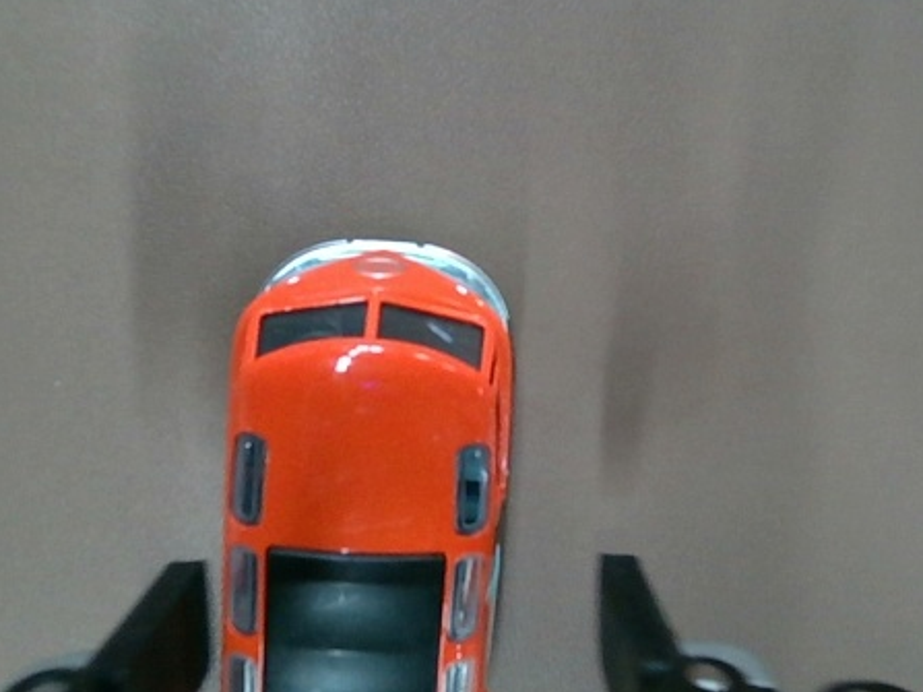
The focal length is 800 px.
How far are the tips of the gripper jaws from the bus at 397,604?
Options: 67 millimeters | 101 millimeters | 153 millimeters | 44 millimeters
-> 44 millimeters
